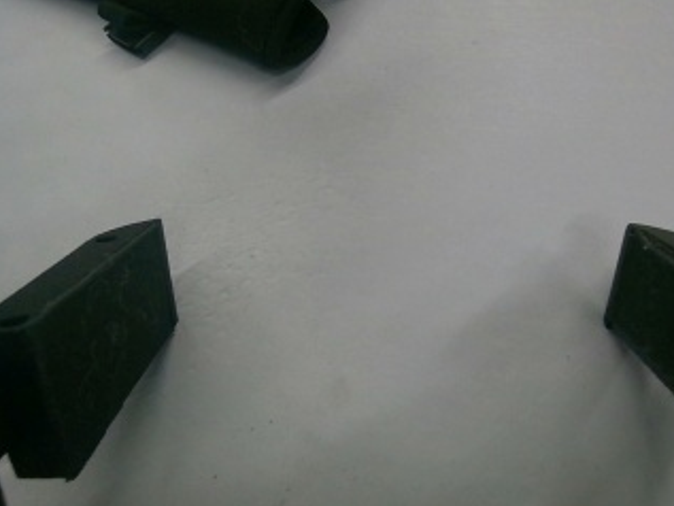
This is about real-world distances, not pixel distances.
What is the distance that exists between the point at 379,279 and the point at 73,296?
59mm

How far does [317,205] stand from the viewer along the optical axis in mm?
110

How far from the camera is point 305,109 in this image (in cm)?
12.2

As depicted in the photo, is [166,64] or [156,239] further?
[166,64]

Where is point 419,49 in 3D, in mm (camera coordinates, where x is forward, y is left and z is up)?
(131, -24, 58)

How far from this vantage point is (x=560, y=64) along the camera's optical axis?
0.421 feet

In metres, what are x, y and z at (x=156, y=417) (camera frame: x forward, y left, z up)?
(0.091, 0.035, -0.032)

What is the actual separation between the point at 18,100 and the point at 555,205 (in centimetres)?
14.1

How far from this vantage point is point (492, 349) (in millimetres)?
94

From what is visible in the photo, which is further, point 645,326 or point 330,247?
point 330,247

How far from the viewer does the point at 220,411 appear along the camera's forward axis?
91 millimetres

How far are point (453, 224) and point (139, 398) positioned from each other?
7.6 cm

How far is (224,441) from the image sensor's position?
89mm

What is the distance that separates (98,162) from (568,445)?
12.3cm

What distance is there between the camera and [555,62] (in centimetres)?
12.9

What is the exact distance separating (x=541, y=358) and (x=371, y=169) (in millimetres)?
58

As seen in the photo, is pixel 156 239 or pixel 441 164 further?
pixel 441 164

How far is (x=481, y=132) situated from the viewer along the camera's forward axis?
118 millimetres

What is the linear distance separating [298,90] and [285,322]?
0.064 meters

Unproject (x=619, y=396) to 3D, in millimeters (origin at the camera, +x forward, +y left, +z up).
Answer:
(90, -57, -29)

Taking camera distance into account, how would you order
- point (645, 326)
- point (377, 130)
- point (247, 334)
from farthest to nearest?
point (377, 130) → point (247, 334) → point (645, 326)

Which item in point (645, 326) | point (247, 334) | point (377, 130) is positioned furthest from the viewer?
point (377, 130)

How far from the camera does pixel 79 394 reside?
0.207ft
